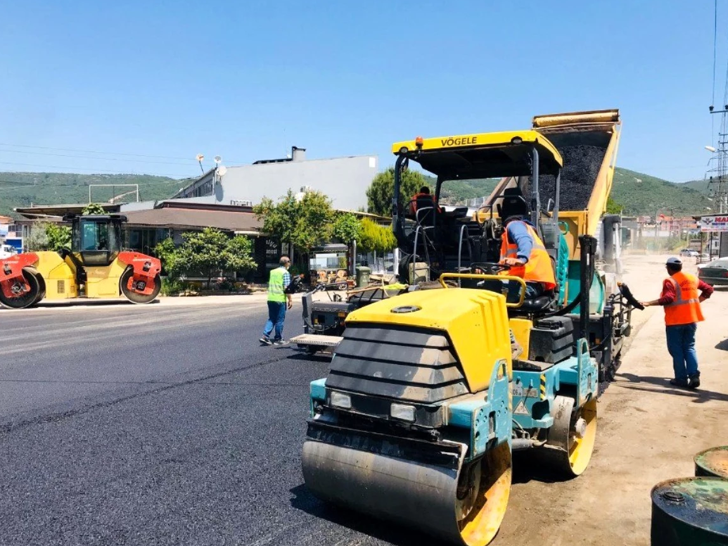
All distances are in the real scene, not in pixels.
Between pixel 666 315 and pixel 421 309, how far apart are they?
5170 mm

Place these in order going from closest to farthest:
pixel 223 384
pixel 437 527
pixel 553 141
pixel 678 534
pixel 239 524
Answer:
pixel 678 534 → pixel 437 527 → pixel 239 524 → pixel 223 384 → pixel 553 141

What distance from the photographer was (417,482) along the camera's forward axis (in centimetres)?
307

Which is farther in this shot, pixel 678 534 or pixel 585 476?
pixel 585 476

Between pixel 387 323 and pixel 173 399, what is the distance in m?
3.85

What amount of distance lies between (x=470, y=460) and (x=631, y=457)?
251 centimetres

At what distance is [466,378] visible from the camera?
328 cm

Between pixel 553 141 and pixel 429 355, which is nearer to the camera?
pixel 429 355

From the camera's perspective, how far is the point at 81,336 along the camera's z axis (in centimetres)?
1129

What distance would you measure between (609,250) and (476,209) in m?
3.51

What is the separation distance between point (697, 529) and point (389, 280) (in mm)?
7050

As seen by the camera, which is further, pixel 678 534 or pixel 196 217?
pixel 196 217

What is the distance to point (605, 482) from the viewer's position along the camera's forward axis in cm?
444

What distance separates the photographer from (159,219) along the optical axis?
2397 cm

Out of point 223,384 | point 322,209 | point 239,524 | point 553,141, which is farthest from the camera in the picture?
point 322,209

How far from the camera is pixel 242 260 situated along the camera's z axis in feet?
70.3

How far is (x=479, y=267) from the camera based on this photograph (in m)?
4.83

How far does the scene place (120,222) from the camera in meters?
17.4

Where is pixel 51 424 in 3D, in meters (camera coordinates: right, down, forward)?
(-2.82, 1.37, 5.63)

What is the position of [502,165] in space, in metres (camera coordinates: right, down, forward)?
(1.28, -0.99, 5.81)

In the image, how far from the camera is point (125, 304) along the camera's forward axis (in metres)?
18.1

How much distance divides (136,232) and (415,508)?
2398cm

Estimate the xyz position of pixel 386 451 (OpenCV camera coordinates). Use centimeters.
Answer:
(11, 92, 323)
